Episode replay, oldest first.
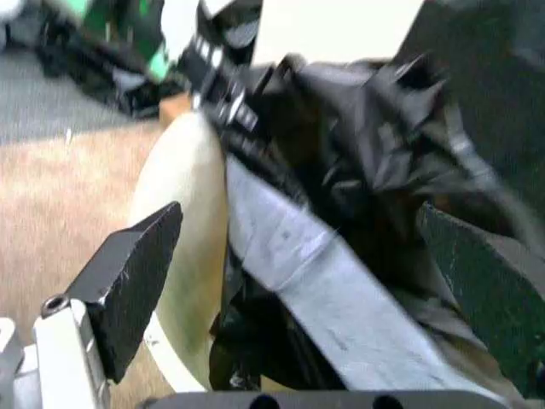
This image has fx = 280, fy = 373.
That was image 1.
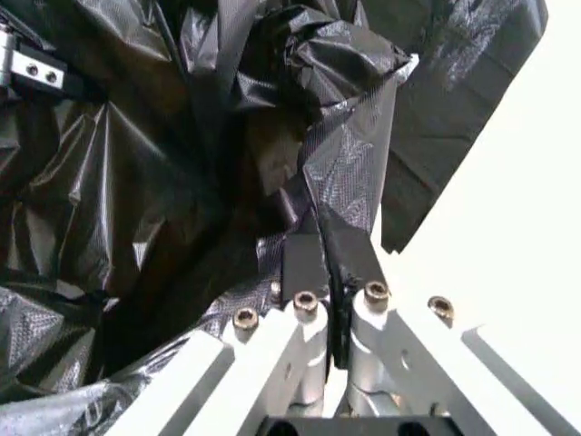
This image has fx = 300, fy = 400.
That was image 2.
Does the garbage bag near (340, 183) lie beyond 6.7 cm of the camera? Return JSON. {"result": true}
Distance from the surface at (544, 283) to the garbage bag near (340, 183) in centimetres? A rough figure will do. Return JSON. {"result_cm": 39}
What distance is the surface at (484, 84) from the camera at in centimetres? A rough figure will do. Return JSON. {"result_cm": 31}
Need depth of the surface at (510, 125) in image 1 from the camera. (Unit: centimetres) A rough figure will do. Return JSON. {"result_cm": 35}
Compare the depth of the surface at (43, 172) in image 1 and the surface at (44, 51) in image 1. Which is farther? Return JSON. {"result": "surface at (44, 51) in image 1"}
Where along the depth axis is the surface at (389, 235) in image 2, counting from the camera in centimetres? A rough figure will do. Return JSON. {"result_cm": 44}
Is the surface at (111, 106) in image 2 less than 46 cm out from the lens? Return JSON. {"result": true}
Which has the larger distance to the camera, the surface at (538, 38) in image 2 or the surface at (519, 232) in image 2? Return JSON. {"result": "surface at (519, 232) in image 2"}
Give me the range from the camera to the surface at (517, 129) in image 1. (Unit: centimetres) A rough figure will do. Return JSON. {"result_cm": 35}
